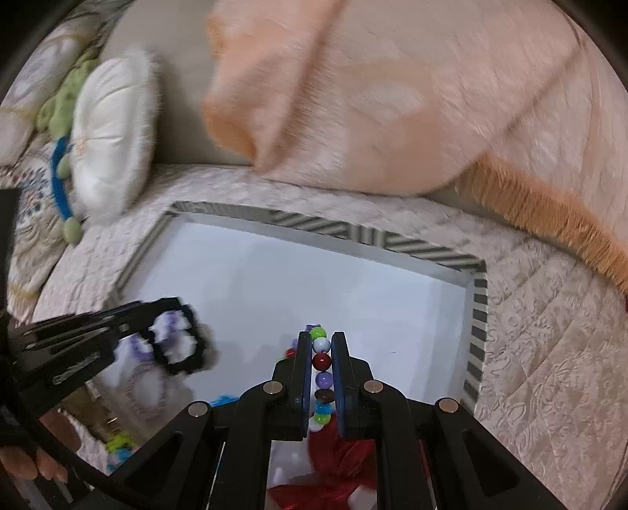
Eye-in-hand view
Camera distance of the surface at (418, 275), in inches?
around 7.3 in
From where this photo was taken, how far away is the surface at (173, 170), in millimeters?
around 409 mm
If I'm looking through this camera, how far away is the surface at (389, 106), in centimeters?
around 16.5 cm
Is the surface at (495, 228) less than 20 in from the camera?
yes
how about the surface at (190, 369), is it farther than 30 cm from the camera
no
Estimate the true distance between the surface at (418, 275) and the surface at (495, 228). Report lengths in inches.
around 4.6 in
